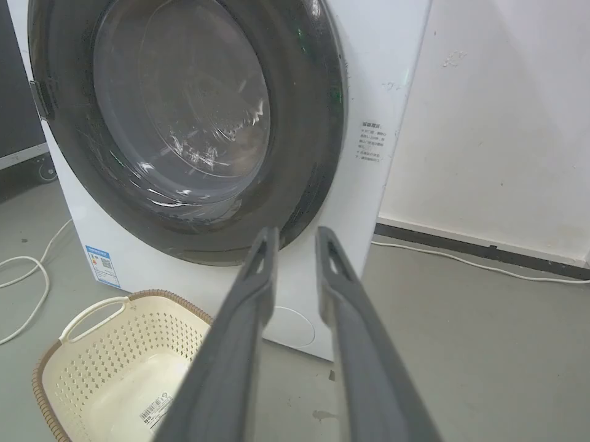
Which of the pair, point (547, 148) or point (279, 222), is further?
point (547, 148)

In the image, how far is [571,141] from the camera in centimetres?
74.4

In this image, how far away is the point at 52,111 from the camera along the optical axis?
1.484 ft

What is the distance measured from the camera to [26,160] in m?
1.05

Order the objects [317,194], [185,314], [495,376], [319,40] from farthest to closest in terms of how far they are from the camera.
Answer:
[495,376] → [185,314] → [317,194] → [319,40]

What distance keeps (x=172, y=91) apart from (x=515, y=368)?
86.2cm

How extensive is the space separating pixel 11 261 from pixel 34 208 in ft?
1.06

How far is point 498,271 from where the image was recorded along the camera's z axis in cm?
91.2

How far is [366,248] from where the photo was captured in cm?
43.8

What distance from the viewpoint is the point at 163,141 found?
0.51 metres

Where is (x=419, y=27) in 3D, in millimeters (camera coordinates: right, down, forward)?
(123, -192, 294)

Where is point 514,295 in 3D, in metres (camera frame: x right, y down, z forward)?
(0.610, 0.207, 0.831)

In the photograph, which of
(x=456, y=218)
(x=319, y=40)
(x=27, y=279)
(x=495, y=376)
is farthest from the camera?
(x=456, y=218)

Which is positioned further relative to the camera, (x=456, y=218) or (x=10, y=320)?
(x=456, y=218)

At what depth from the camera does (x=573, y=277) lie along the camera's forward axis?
89.4 cm

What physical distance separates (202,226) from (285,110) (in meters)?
0.23

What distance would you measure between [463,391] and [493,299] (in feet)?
1.06

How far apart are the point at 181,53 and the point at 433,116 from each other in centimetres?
66.7

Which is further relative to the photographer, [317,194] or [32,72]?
[32,72]

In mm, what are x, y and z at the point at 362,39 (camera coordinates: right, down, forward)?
(71, -191, 314)

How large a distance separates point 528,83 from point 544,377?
671 mm

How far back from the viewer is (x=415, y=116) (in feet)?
2.70

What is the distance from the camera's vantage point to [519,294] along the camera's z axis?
836 mm
